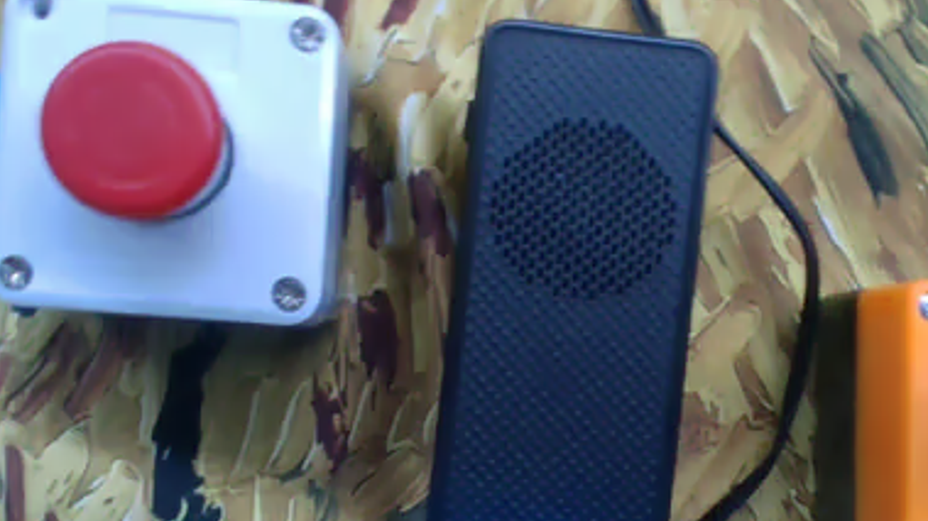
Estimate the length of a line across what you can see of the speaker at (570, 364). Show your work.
Physical span ≈ 5.7 cm
Endpoints: (447, 351), (681, 377)
Span in pixels = √((681 − 447)² + (377 − 351)²) = 235 px
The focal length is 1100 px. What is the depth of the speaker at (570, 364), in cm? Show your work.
Depth = focal length × physical span / span in pixels = 1100 × 5.7 / 235 = 26.7 cm
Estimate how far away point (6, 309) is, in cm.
30.3
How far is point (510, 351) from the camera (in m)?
0.27
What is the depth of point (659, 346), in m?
0.27
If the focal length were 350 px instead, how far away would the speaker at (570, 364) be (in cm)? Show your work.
Depth = focal length × physical span / span in pixels = 350 × 5.7 / 235 = 8.5 cm
